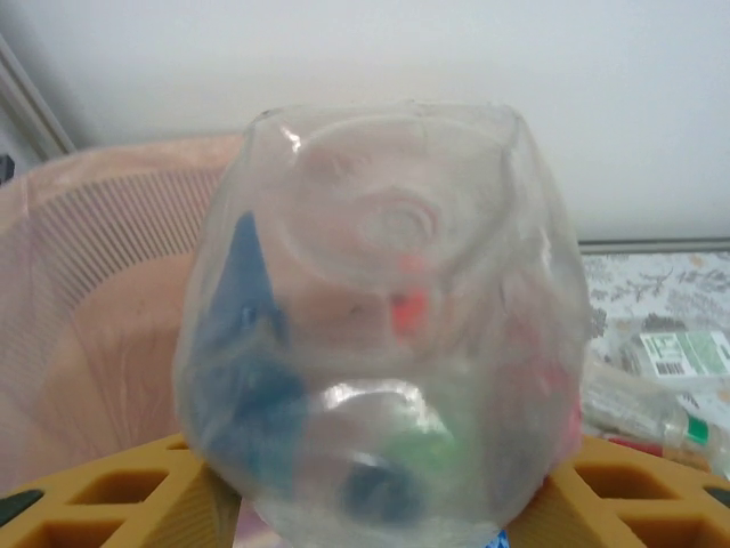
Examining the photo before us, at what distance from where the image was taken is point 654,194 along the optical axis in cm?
59.7

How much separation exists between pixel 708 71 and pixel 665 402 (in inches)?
13.56

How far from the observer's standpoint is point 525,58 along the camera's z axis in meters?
0.453

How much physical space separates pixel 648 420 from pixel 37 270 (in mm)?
540

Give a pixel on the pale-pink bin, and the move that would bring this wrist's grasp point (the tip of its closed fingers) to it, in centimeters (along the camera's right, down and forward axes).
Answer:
[91,263], offset (-20.1, -4.3, 23.7)

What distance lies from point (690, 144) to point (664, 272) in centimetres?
16.4

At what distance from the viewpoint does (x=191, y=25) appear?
16.92 inches

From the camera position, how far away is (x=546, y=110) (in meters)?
0.499

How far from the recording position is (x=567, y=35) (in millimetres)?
434

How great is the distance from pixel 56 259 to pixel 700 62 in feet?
2.009

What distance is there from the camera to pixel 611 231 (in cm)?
65.1

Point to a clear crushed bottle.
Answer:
(378, 285)

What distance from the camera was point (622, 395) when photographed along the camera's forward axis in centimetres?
45.8

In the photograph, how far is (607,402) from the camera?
45.6 centimetres

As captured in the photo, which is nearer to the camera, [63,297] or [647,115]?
[63,297]

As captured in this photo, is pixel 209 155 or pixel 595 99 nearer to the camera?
pixel 209 155

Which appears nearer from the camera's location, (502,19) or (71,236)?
(71,236)

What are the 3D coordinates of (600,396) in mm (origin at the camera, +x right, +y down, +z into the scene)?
(249, 127, 461)

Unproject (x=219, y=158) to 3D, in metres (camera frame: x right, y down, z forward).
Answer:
(-0.101, -0.083, 0.322)
